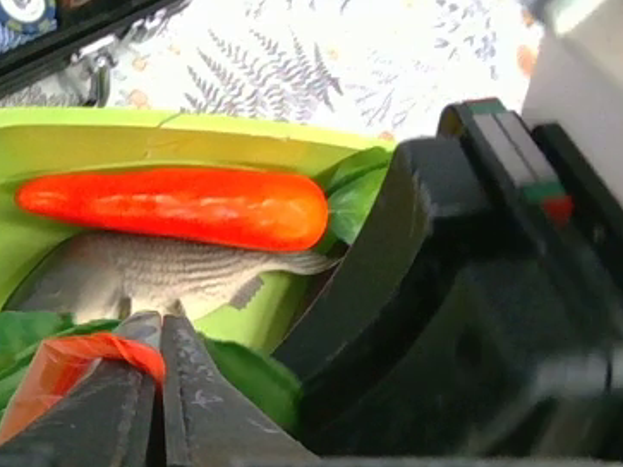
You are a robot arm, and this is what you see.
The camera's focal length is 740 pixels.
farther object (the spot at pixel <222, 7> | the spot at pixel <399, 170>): The spot at pixel <222, 7>.
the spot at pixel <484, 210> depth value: 12.4 cm.
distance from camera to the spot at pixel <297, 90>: 54.0 cm.
